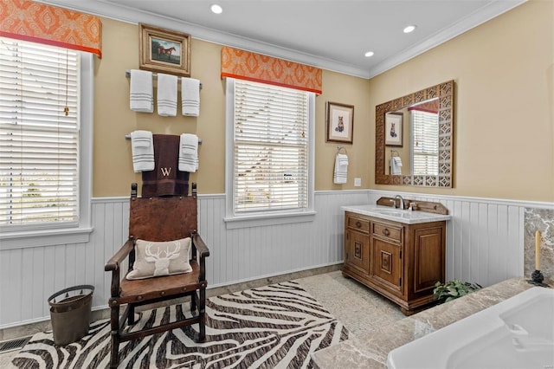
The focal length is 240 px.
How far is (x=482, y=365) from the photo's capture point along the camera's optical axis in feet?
3.57

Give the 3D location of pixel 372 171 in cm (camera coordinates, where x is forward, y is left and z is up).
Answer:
(345, -137, 19)

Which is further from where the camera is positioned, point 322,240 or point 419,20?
point 322,240

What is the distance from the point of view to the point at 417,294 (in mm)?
2279

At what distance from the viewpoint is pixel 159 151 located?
231 cm

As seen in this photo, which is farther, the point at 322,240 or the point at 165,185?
the point at 322,240

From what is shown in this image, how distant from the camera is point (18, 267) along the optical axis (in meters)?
1.92

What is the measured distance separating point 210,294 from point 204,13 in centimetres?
280

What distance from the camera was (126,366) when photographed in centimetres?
162

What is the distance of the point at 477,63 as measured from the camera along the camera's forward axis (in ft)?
7.36

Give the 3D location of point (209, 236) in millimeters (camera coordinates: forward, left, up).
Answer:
(2578, 730, -562)

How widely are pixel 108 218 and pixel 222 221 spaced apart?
41.0 inches

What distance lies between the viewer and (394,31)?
2523 mm

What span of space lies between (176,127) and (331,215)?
2197 mm

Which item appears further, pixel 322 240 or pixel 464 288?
pixel 322 240

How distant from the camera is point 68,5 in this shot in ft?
6.66

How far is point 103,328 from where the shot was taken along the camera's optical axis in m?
2.03

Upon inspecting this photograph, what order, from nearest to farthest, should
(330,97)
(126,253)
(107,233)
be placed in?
1. (126,253)
2. (107,233)
3. (330,97)

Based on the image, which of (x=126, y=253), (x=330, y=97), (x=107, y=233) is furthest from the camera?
(x=330, y=97)

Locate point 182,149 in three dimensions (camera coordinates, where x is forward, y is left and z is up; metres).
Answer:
(2.35, 0.93, 0.34)

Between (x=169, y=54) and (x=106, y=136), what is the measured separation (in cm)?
99

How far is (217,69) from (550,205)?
10.3 ft

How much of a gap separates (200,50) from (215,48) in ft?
0.56
